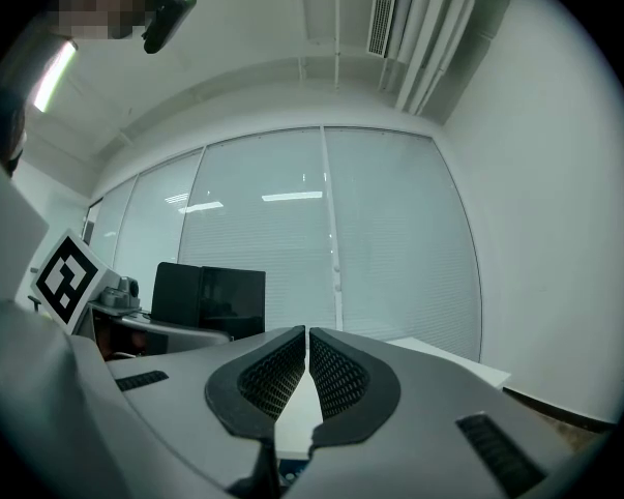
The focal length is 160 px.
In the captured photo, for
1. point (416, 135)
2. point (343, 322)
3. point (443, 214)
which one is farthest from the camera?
point (416, 135)

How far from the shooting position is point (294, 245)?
0.889m

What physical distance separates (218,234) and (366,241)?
91.7 centimetres

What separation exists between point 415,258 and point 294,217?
0.776m

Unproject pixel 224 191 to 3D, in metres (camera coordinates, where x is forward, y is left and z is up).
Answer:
(0.982, 0.624, 0.416)

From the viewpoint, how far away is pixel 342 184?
38.49 inches

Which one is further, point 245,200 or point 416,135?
point 416,135

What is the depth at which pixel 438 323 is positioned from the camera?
2.475ft

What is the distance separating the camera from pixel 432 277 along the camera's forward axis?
2.687 ft

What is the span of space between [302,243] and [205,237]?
0.647m

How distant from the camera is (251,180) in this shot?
0.997 m

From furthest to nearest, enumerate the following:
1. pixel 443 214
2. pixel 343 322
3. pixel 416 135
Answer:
pixel 416 135
pixel 443 214
pixel 343 322

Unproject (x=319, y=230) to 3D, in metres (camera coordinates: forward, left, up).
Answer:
(0.909, -0.043, 0.112)

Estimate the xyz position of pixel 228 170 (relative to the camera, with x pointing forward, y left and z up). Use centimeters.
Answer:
(102.6, 63.6, 60.4)

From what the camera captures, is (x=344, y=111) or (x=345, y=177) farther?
(x=344, y=111)

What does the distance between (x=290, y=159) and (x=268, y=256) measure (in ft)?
2.335

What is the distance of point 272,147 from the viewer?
1.067 meters

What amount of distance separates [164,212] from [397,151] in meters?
1.952

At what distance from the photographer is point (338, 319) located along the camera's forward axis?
0.779 m

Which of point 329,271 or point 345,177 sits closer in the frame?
point 329,271

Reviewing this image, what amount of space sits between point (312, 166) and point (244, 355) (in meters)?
1.145

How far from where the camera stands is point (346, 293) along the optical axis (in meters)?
0.822

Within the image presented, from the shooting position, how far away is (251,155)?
105.3 centimetres
